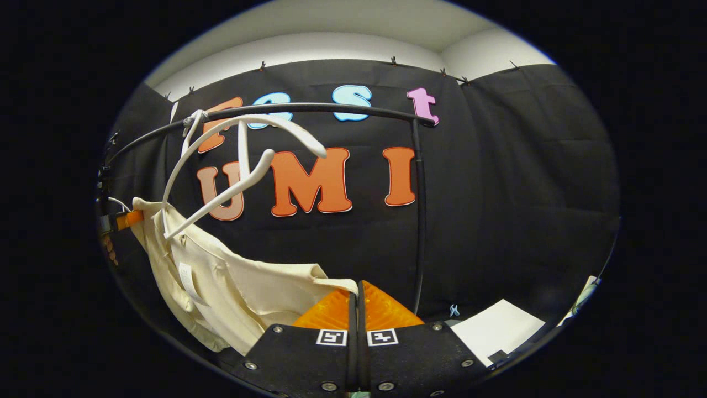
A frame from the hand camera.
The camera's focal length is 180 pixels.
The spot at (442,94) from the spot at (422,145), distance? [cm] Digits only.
49.5
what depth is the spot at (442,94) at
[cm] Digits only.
80.9
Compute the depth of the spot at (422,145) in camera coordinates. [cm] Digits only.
81.0
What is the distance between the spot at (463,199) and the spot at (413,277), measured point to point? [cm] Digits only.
56.7
